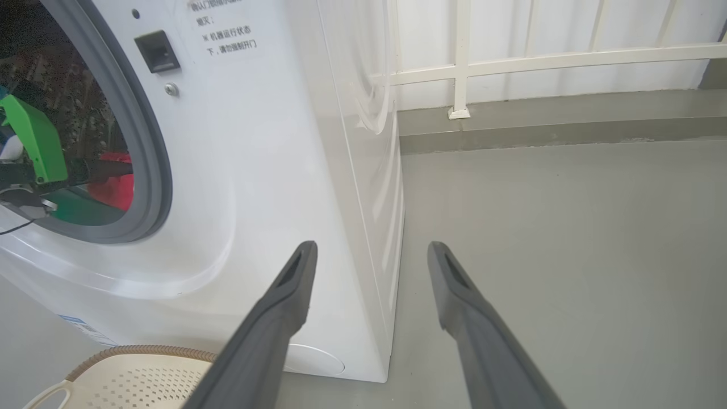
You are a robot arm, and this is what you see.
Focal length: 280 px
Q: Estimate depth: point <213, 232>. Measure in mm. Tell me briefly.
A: Looks like 248mm.
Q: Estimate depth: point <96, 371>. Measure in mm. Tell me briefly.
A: Looks like 376mm.
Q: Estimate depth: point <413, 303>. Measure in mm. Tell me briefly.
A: Looks like 497mm.
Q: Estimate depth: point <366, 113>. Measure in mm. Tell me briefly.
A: Looks like 262mm.
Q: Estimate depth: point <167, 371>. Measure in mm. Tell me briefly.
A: Looks like 383mm.
